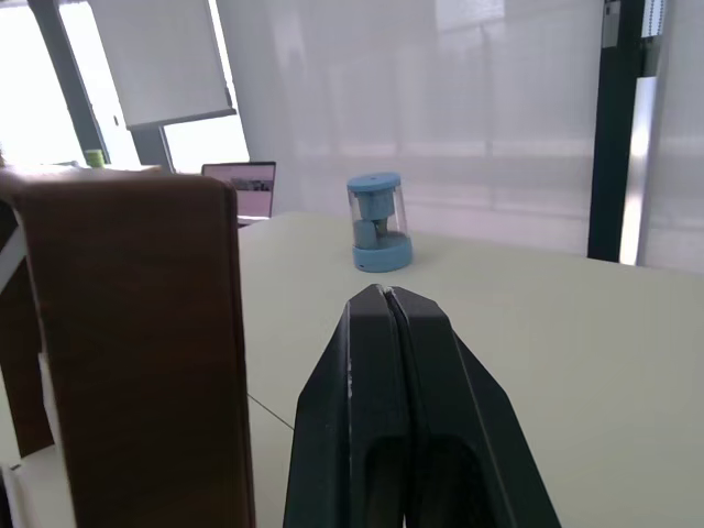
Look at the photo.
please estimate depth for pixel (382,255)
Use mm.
Estimated at 506 mm.
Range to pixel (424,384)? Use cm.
6 cm or so.
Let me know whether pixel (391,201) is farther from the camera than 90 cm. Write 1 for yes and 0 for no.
0
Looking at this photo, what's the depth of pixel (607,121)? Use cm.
About 60 cm.
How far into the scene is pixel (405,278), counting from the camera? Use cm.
Roughly 49 cm from the viewpoint.
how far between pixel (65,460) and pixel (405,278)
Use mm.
About 429 mm apart.
